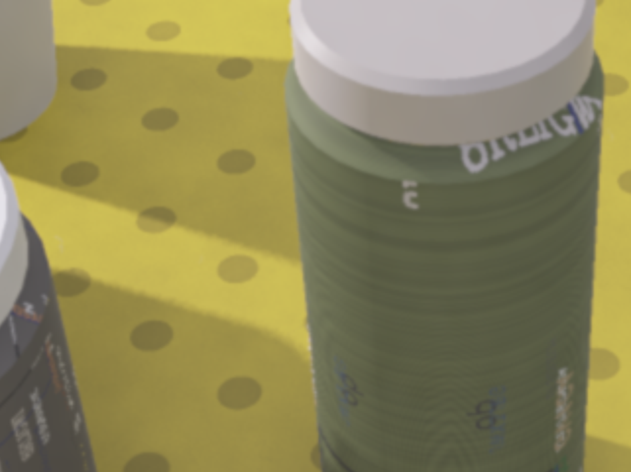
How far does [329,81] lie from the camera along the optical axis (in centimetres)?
30.9

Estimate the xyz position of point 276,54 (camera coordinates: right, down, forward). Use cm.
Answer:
(-1.2, -5.8, 55.2)

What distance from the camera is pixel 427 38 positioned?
0.308 m

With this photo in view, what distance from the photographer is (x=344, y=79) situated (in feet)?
1.000

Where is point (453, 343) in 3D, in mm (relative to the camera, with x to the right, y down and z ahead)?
(27, 21, 336)

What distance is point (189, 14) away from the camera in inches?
22.50

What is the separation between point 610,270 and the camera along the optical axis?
0.470 metres

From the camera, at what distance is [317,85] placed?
31.3 centimetres

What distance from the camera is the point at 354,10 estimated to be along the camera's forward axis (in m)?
0.315

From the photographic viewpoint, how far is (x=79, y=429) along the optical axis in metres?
0.390

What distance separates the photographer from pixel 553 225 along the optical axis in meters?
0.324
